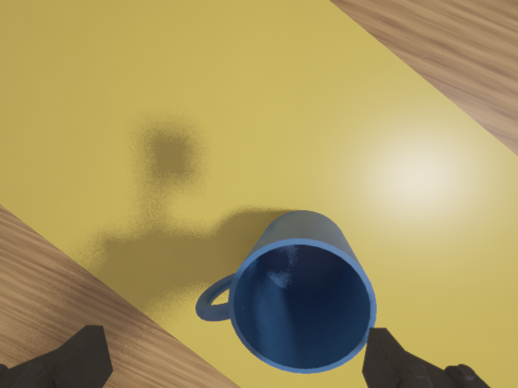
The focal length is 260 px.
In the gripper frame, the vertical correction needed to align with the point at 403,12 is 16.0 cm up.
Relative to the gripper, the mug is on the right.
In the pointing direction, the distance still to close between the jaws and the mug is 10.6 cm.
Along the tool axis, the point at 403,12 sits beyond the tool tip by 13.4 cm.
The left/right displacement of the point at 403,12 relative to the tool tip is 10.6 cm right.
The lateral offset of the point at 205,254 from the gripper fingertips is 4.6 cm left.
